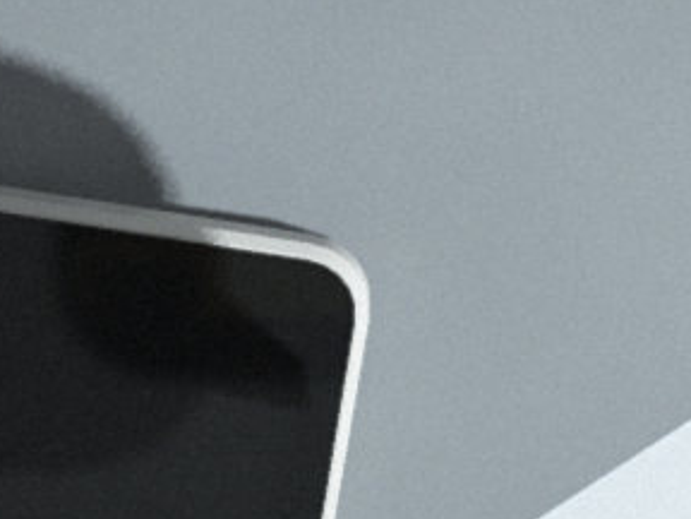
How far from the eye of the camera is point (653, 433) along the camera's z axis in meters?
0.158

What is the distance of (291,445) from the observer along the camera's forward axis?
5.95 inches

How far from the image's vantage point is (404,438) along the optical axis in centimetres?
15.9

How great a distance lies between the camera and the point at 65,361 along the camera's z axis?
0.148 metres

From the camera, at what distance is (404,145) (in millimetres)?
144
